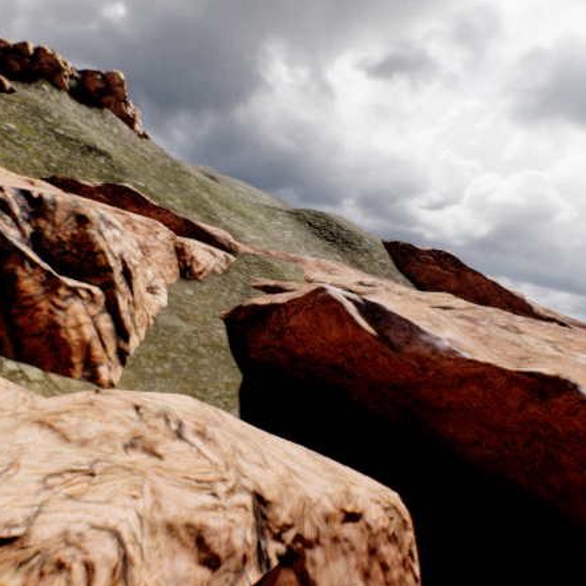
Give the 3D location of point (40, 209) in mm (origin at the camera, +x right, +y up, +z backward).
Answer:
(-10890, 3614, -17276)

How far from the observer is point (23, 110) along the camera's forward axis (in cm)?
4652

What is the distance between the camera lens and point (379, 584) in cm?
1372

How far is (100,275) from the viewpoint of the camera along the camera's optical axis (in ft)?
59.8

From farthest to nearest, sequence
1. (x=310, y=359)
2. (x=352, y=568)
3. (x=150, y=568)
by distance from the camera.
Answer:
(x=310, y=359) > (x=352, y=568) > (x=150, y=568)

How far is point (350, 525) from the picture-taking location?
13.8 metres

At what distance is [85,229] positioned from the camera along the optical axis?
18.5 meters

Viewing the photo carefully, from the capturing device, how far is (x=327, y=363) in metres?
23.4

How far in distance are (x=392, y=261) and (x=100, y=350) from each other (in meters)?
55.9

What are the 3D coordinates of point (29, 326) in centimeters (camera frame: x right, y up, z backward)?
(-954, -118, -1491)

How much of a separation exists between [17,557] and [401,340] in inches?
699

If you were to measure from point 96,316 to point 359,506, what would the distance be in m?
12.2

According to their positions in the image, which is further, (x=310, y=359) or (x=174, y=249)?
(x=174, y=249)

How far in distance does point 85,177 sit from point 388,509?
39.4 metres

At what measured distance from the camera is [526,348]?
28205 millimetres

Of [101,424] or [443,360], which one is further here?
[443,360]

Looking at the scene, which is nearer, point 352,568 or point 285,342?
point 352,568

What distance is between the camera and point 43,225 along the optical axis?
1721 centimetres

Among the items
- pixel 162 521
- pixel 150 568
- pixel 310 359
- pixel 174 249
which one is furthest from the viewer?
pixel 174 249

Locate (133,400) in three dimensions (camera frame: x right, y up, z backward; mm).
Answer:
(-4929, -3257, -13108)

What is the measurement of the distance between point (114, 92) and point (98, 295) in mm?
61545

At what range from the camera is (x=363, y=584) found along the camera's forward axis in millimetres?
13251

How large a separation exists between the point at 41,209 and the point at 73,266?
2831 millimetres
